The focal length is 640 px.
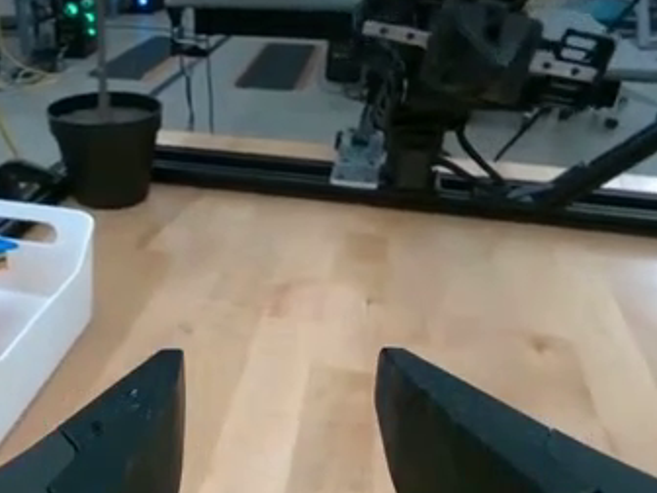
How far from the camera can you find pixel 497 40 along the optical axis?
47.2cm

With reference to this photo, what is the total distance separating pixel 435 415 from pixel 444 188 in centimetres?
65.8

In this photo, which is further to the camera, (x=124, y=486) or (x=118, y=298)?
(x=118, y=298)

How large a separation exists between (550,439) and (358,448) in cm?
33.2

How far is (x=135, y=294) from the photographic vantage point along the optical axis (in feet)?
1.694

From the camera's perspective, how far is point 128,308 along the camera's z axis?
49.8 cm

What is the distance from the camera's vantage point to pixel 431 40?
0.485m

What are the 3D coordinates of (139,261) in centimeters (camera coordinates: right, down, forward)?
(-17.5, 1.3, 56.7)

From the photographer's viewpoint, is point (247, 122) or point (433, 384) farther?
point (247, 122)

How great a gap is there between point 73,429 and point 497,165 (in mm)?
836

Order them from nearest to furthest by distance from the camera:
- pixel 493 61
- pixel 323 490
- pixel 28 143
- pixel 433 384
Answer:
pixel 433 384 < pixel 323 490 < pixel 493 61 < pixel 28 143

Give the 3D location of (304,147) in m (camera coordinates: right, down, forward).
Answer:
(-0.037, -0.130, 0.856)

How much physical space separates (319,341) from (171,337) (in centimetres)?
11.4

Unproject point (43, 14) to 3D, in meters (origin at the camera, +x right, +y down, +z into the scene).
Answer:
(-2.470, -2.023, 5.248)

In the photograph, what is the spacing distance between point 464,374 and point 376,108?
340mm

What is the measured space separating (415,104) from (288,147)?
24.9cm

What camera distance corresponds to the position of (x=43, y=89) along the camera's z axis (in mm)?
4250

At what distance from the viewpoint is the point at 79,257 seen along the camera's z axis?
433 mm

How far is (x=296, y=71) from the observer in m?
4.600

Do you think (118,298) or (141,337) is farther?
(118,298)

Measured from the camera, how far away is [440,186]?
73.0 centimetres

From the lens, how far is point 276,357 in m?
0.464

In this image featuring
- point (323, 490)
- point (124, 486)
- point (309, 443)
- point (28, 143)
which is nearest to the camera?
point (124, 486)
